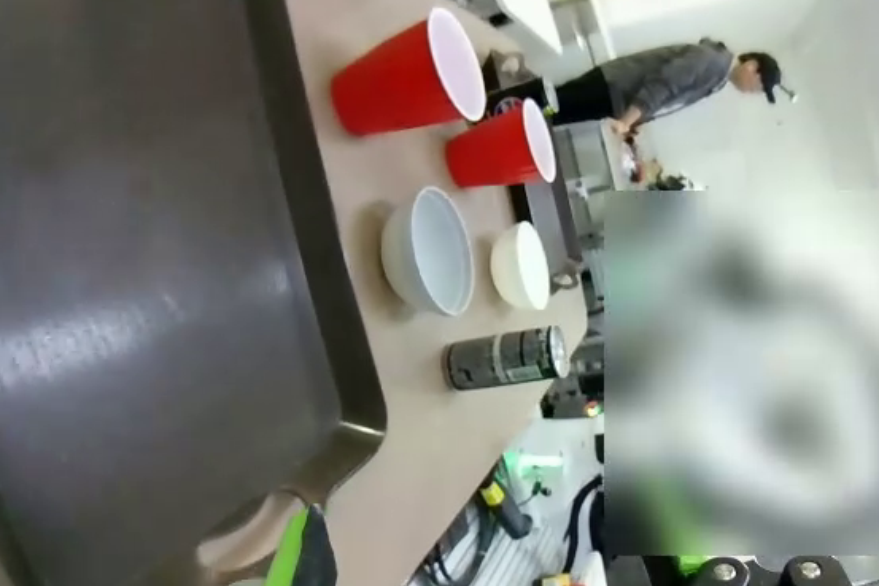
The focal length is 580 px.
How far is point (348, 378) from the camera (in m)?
0.41
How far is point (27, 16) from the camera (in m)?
0.22
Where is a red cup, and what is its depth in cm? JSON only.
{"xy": [420, 80], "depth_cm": 40.8}
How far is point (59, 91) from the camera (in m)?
0.24
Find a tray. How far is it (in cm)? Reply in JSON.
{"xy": [162, 366], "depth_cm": 28.7}
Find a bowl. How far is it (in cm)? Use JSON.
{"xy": [518, 267], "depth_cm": 64.4}
